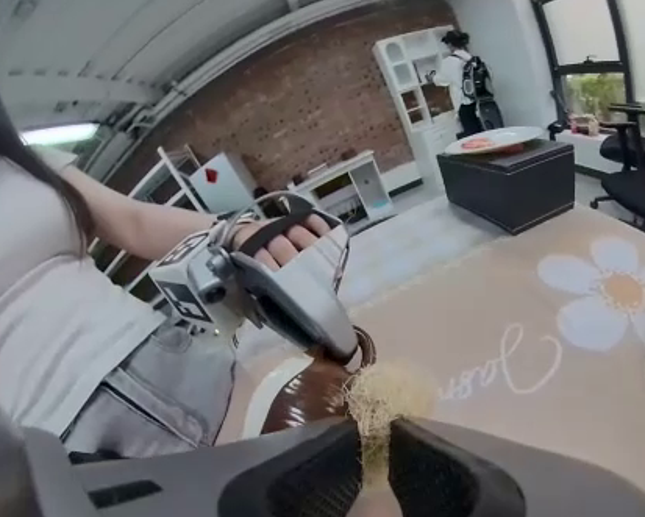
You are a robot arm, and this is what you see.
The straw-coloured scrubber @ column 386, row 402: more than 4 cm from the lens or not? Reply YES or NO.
YES
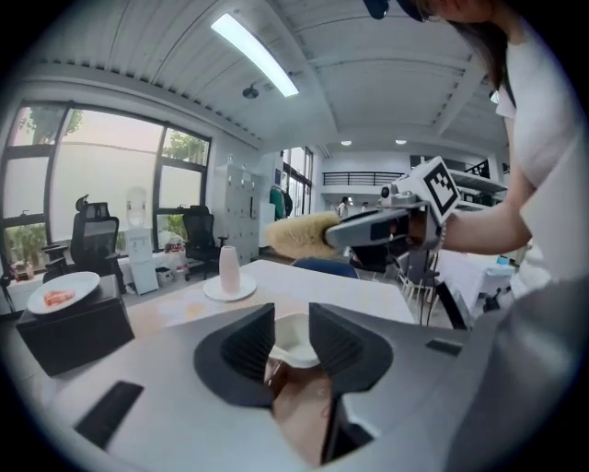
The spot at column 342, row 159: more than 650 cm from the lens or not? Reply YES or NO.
NO
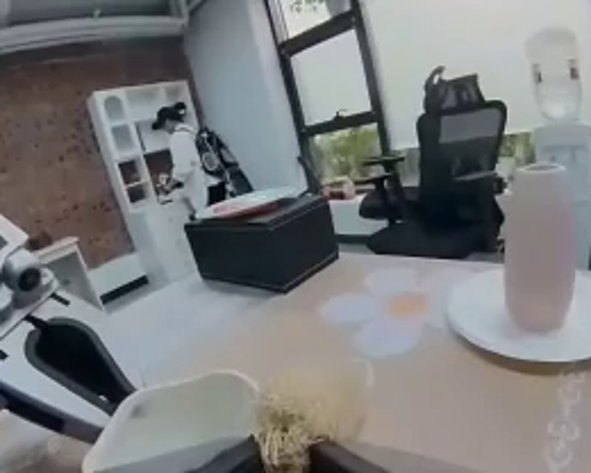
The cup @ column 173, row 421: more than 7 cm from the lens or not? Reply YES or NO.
YES
